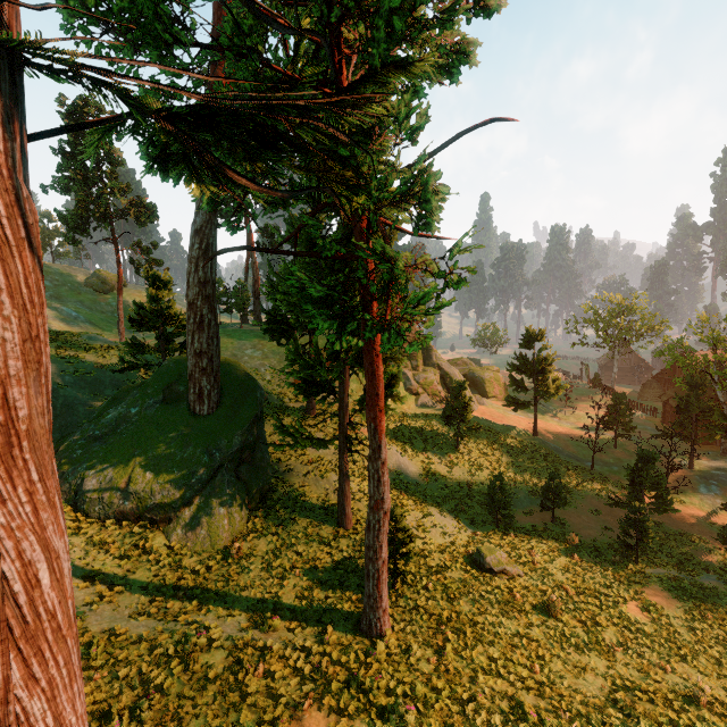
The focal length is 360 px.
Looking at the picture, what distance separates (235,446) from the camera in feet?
58.0

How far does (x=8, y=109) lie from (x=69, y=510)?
1517 centimetres

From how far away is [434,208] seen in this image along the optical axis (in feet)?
23.2

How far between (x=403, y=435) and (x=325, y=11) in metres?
27.7

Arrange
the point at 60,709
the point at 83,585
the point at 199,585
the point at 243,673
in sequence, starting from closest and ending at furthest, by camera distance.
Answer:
1. the point at 60,709
2. the point at 243,673
3. the point at 83,585
4. the point at 199,585

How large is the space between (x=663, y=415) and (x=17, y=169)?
60.4 metres

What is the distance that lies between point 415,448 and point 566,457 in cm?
1671

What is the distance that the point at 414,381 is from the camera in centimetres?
4353

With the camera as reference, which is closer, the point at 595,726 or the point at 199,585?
the point at 595,726

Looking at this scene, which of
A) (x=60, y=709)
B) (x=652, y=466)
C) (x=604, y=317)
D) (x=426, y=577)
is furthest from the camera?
(x=604, y=317)

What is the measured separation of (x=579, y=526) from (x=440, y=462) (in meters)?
10.3

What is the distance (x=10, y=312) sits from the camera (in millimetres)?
4461

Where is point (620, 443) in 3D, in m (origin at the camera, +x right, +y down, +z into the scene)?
(28.53, 8.88, 40.31)

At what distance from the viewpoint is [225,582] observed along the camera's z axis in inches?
539

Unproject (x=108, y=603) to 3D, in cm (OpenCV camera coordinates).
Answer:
(-802, 755, 1143)

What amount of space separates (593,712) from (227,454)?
52.1ft

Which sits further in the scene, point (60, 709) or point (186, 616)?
point (186, 616)

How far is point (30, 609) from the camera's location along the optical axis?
15.4 ft

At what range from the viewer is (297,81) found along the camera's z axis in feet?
31.8

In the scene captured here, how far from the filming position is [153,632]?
10.6 metres

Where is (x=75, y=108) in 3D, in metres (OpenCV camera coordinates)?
(-25.77, -22.82, 32.53)

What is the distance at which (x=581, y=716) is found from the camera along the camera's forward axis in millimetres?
10281
